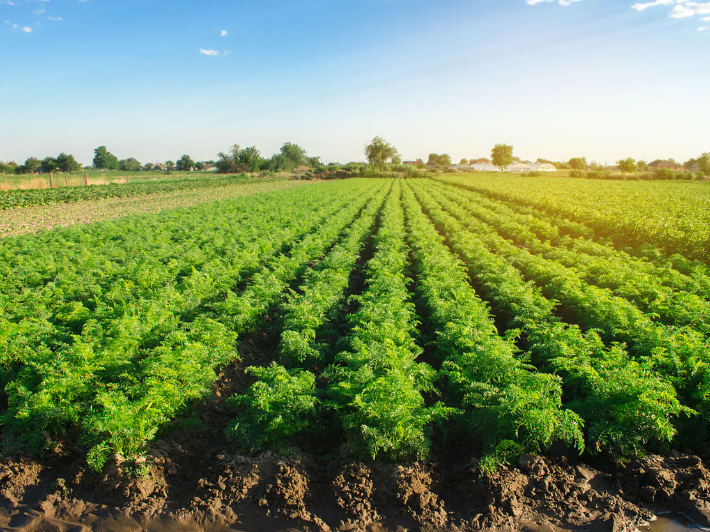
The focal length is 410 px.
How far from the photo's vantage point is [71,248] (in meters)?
14.4

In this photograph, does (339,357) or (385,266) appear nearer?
(339,357)

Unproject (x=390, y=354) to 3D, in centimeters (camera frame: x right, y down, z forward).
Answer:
(52, 130, 596)

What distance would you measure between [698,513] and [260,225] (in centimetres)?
1805

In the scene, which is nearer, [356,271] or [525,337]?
[525,337]

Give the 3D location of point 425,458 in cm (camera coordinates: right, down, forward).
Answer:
(85, 235, 500)

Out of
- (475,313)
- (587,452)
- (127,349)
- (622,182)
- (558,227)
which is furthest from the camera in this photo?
(622,182)

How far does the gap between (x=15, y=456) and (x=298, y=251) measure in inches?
378

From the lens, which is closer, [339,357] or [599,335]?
[339,357]

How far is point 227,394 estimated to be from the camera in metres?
6.66

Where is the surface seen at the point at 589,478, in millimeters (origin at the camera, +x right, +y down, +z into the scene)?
(2797, 2536, 4943)

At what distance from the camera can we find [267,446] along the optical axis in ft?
17.0

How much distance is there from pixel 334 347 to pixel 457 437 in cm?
298

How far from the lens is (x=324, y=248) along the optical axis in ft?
54.3

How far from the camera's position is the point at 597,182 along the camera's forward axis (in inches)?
2395

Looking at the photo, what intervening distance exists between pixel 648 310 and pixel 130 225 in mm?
19619

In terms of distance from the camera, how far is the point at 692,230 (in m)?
15.9

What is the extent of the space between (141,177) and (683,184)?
88670 mm

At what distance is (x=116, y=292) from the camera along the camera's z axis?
9162 millimetres

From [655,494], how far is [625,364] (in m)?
1.66

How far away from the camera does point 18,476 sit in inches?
186

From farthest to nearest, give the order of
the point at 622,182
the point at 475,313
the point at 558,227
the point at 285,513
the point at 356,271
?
1. the point at 622,182
2. the point at 558,227
3. the point at 356,271
4. the point at 475,313
5. the point at 285,513

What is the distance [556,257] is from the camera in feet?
45.8
